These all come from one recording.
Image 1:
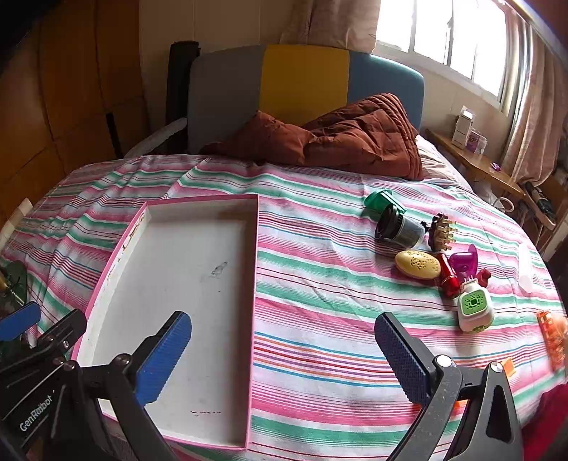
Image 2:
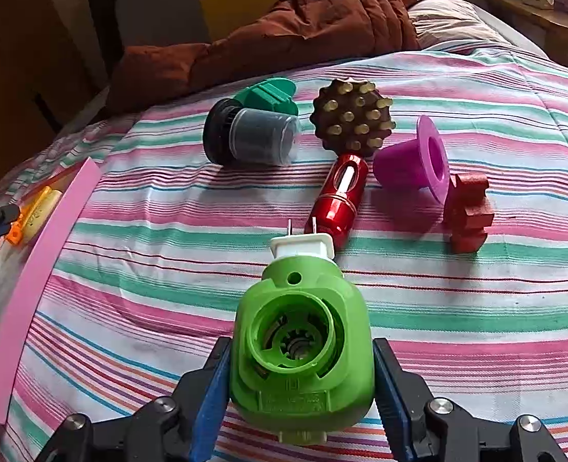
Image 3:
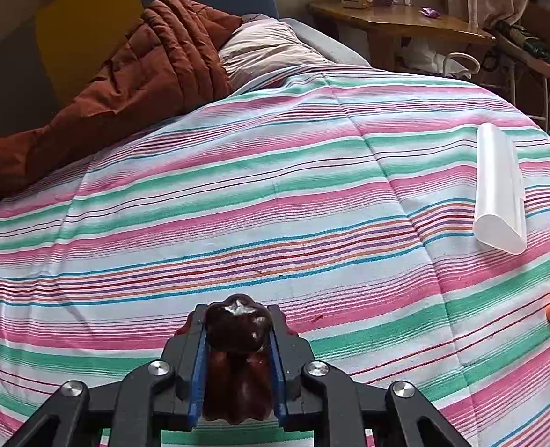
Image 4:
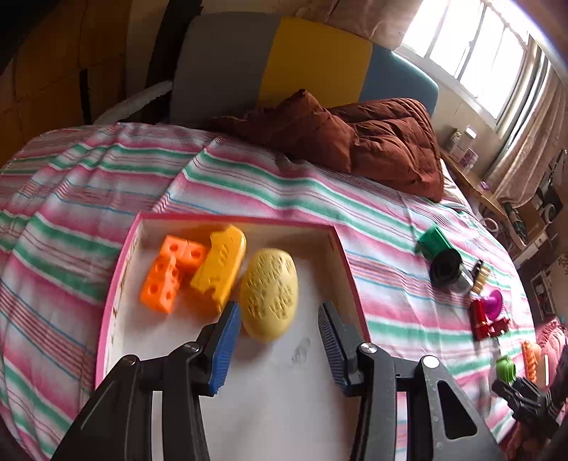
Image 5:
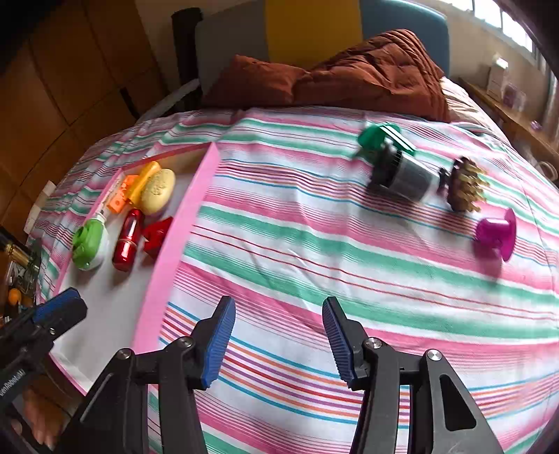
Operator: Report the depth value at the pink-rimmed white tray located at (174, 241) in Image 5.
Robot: Roughly 16.9 centimeters from the viewpoint.
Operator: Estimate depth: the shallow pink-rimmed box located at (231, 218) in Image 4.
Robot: 18.7 centimeters, roughly.
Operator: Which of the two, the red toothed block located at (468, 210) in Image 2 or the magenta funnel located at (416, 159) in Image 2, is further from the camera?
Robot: The magenta funnel is the farther one.
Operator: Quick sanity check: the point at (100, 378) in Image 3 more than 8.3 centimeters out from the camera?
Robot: Yes.
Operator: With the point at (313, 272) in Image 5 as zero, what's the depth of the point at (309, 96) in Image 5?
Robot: My estimate is 13.7 centimeters.
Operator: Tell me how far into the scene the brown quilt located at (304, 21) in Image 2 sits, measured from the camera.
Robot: 38.4 centimeters, roughly.
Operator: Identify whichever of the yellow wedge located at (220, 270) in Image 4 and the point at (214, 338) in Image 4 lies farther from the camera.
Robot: The farther one is the yellow wedge located at (220, 270) in Image 4.
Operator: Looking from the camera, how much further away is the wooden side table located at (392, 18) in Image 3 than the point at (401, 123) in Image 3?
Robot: Around 33.2 centimeters, I think.
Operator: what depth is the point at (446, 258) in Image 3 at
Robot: I'd estimate 17.8 centimeters.
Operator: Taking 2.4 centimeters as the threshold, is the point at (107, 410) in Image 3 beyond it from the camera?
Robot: Yes.
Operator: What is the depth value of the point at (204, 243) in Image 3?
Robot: Somewhere near 21.6 centimeters.
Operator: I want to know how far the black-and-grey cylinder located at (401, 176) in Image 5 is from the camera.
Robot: I'd say 16.6 centimeters.
